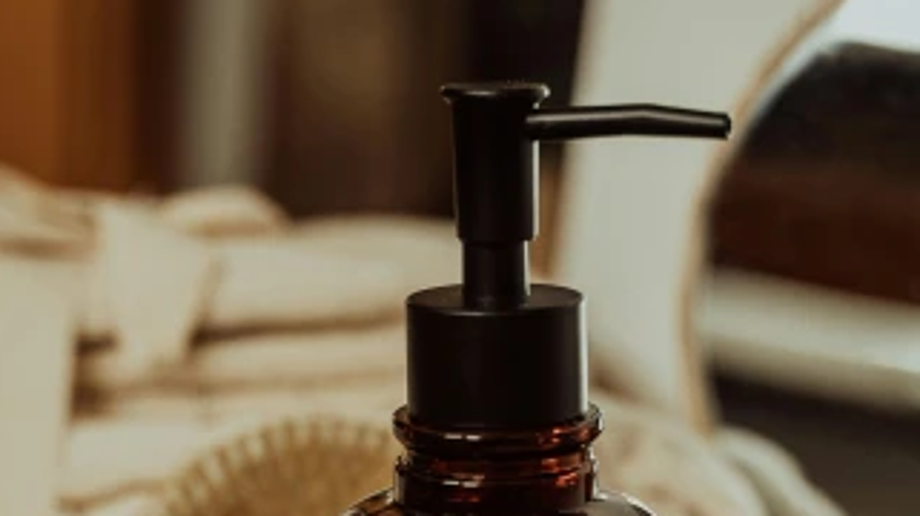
The spot at (x=537, y=359) is it farther from camera than the spot at (x=884, y=136)?
(A) No (B) Yes
Answer: (A)
How much is the distance from the spot at (x=884, y=136) to the spot at (x=537, y=359)?
(A) 0.25 m (B) 0.06 m (C) 0.16 m (D) 0.10 m
Answer: (A)
Say the depth of the black pump dispenser at (x=497, y=302).
(A) 1.03 m (B) 0.28 m (C) 0.54 m (D) 0.15 m
Answer: (C)
If you measured straight from the black pump dispenser at (x=497, y=302) to the spot at (x=878, y=38) with a ruler, what would you get?
(A) 0.47 m (B) 0.13 m (C) 0.25 m (D) 0.07 m
Answer: (C)
Estimate depth: the spot at (x=878, y=38).
(A) 0.75 m (B) 0.43 m (C) 0.25 m (D) 1.31 m
Answer: (A)
What's the range from the camera to the spot at (x=792, y=379)?
(A) 0.78 m (B) 0.37 m
Answer: (A)
